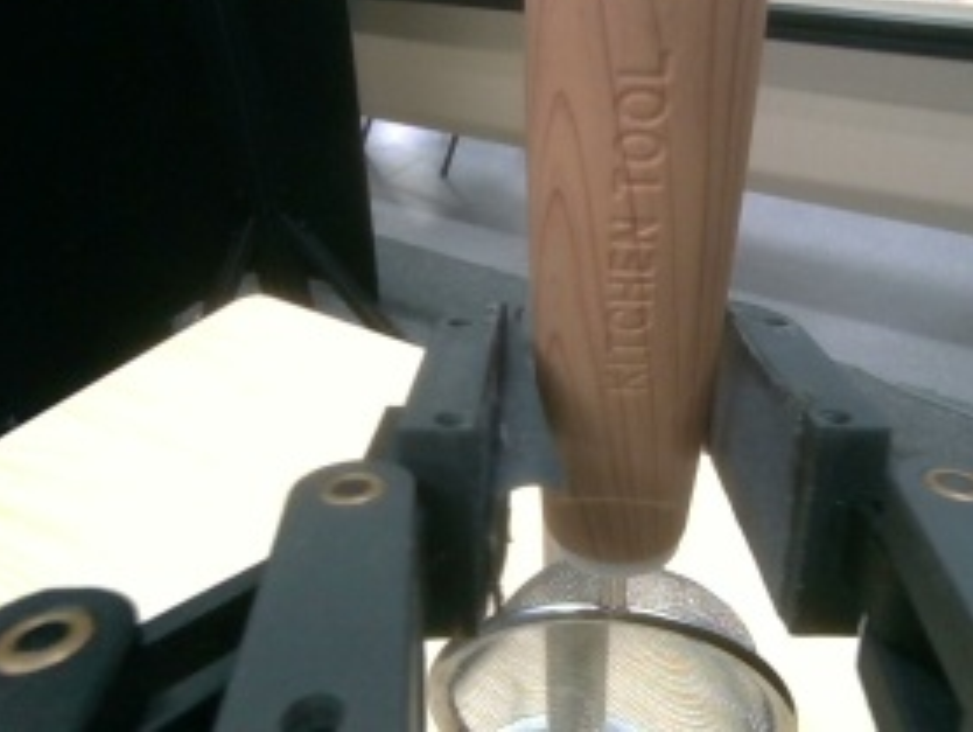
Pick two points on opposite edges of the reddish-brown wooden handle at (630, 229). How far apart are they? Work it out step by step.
Physical span ≈ 2.4 cm
Edges: (530, 229), (736, 229)
Span in the image = 736 - 530 = 206 px
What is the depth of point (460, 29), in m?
1.506
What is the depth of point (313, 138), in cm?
129.5
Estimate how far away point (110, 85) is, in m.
1.092
